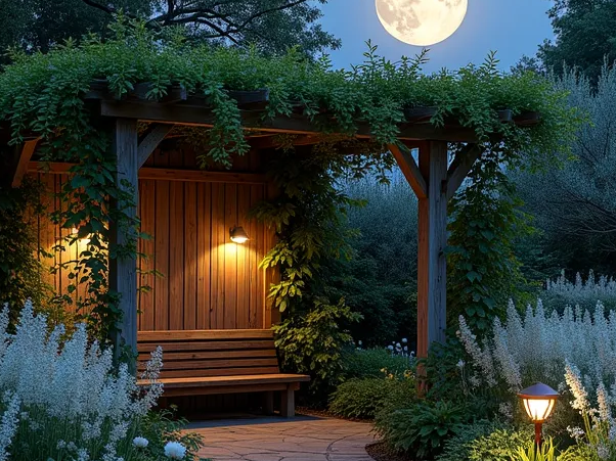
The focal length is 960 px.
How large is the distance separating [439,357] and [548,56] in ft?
60.3

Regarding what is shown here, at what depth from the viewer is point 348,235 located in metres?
10.7

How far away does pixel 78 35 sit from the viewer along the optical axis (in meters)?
21.5

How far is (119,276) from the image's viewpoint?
23.9 ft

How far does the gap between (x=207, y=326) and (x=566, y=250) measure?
30.6 feet

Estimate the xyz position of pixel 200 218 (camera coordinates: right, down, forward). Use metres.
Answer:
(-1.16, -0.13, 10.30)

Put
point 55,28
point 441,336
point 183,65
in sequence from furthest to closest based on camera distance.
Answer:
point 55,28 > point 441,336 > point 183,65

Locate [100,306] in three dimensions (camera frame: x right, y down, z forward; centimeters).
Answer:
(-155, 56, 713)

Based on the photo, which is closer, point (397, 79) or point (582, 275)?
point (397, 79)

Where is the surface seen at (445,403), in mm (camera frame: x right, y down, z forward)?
(1067, 1340, 7416)

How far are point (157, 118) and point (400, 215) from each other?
7481 mm

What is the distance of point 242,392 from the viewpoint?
9793 millimetres

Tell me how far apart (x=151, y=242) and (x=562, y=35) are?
17877mm

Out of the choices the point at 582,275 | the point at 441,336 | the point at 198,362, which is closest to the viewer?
the point at 441,336

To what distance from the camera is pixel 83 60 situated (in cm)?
693

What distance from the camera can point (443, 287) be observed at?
8396 millimetres

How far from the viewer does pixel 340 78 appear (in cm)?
774

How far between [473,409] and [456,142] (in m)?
2.48

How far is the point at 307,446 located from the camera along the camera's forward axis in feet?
26.5

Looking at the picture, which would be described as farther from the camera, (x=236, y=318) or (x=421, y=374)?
(x=236, y=318)

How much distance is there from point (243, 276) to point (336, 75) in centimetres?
343

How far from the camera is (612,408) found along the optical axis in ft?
19.8
